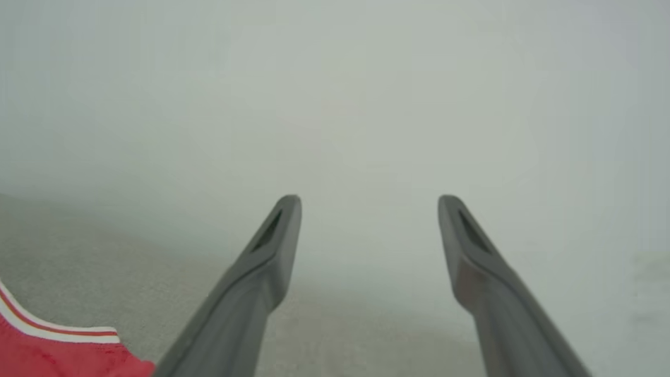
In this image, is pixel (217, 13) over 40cm away from the camera? Reply YES or NO.

YES

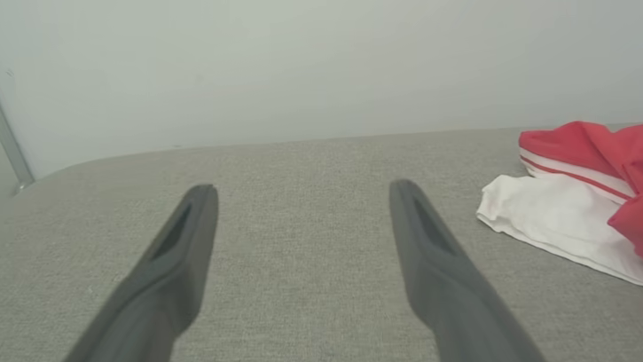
In this image, is pixel (261, 45) over 27cm away from the camera? Reply YES or NO.

YES

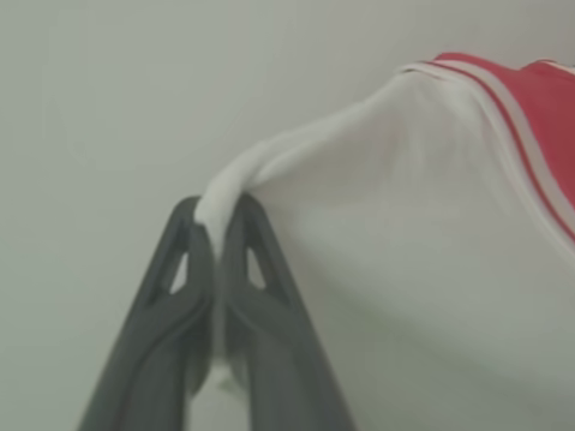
In this image, is pixel (538, 11) over 50cm away from the camera? Reply YES or NO.

NO

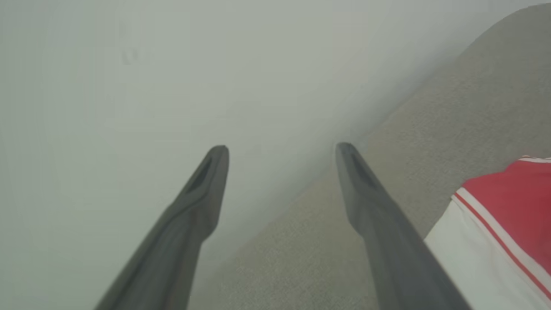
In this image, is pixel (263, 180) over 110cm away from the camera? Reply YES or NO.

NO

